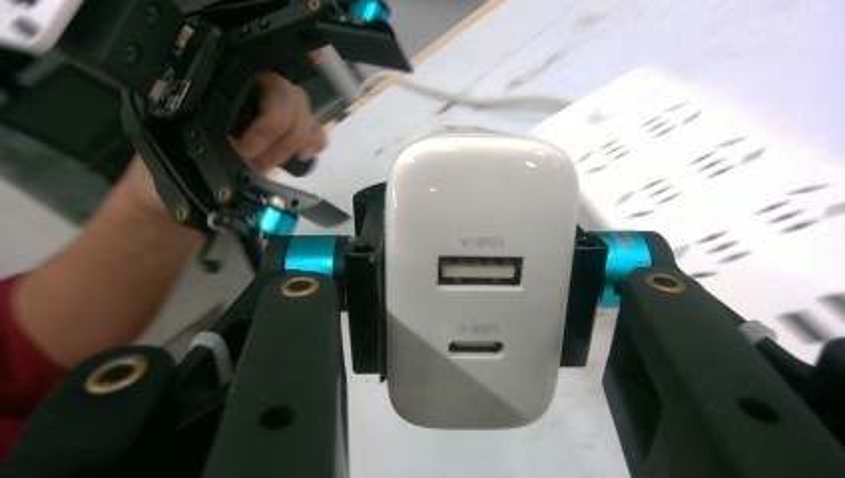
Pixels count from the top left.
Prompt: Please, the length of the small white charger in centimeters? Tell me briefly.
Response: Estimated 6.0 centimeters.

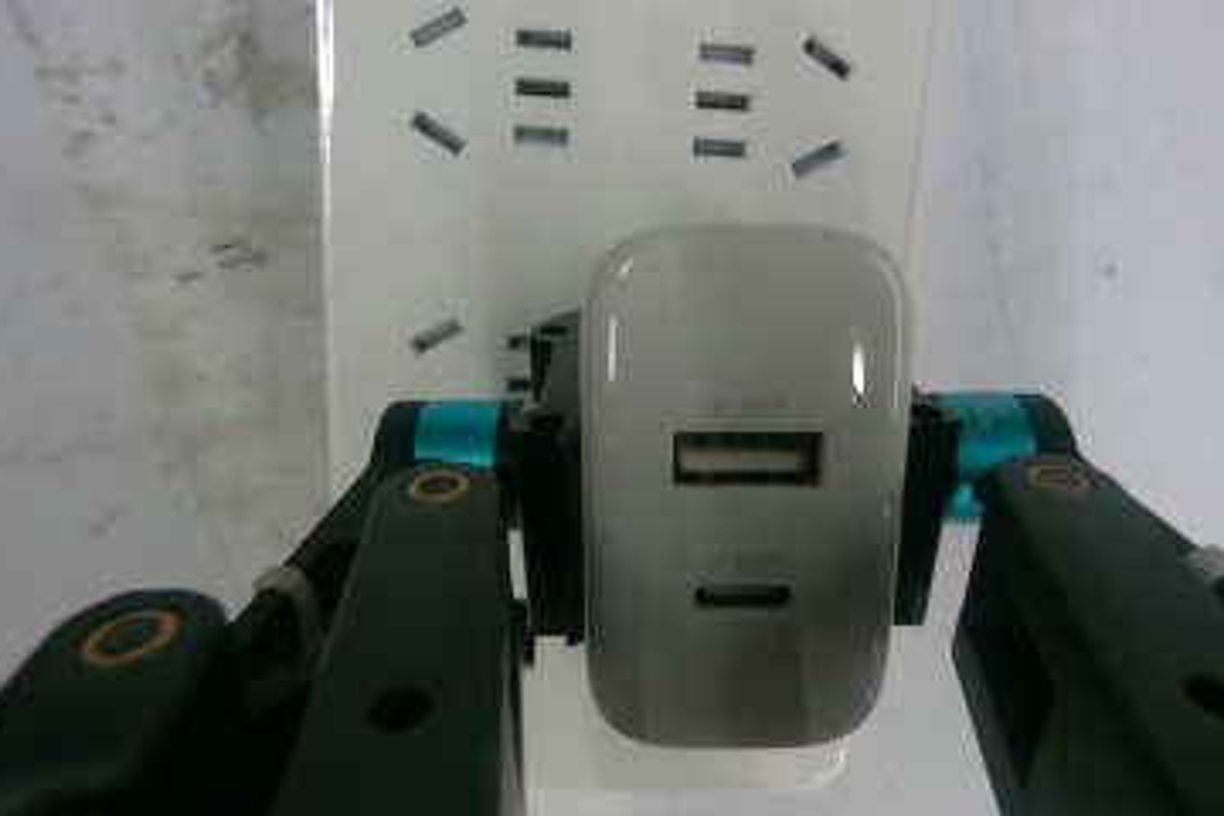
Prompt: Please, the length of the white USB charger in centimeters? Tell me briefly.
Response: Estimated 6.1 centimeters.

